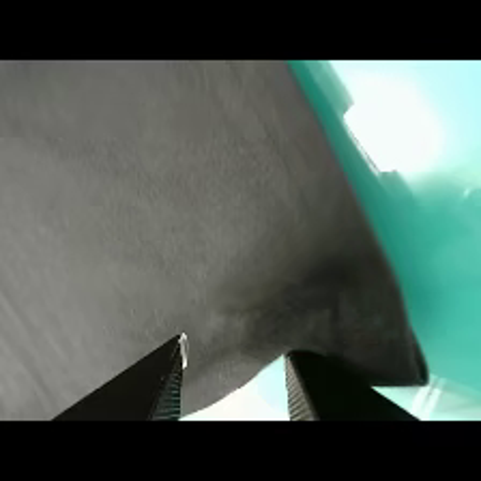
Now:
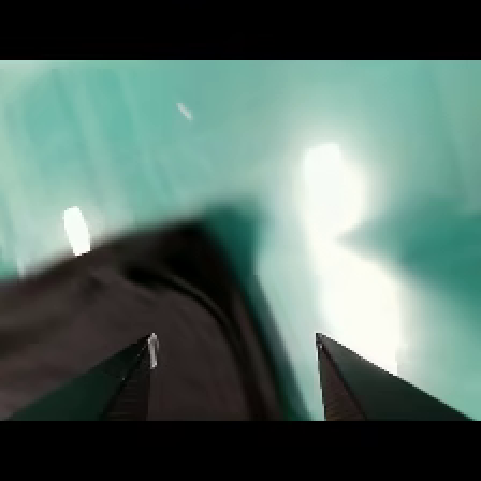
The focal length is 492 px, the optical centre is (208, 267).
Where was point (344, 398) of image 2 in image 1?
on the gripper
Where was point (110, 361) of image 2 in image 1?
on the gripper
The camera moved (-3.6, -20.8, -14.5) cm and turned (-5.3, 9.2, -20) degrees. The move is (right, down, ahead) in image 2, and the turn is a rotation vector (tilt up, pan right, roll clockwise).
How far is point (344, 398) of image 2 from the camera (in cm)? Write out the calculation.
Match in image 1: it moves with the camera, so can't triangulate
Depth by eye ≈ 13.6 cm
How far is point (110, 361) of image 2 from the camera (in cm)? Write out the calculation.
Match in image 1: it moves with the camera, so can't triangulate
Depth by eye ≈ 14.2 cm
